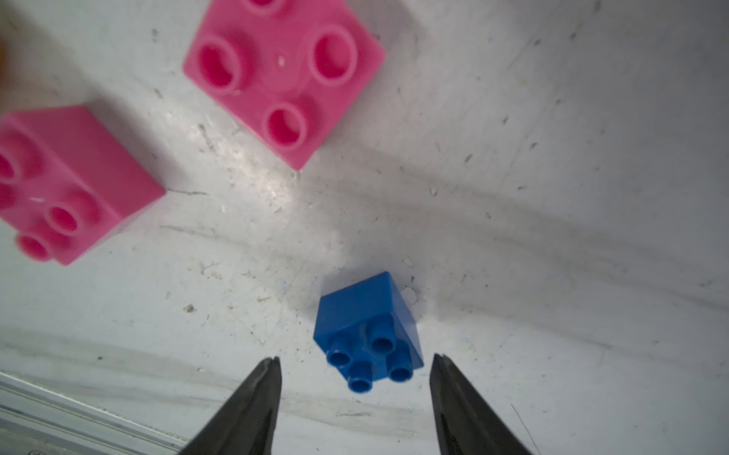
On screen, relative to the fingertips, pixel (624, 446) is lower.
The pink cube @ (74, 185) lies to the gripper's left.
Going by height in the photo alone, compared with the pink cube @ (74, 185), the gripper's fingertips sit lower.
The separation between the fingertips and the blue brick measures 21 mm.
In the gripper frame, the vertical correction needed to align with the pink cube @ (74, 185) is 67 mm up.
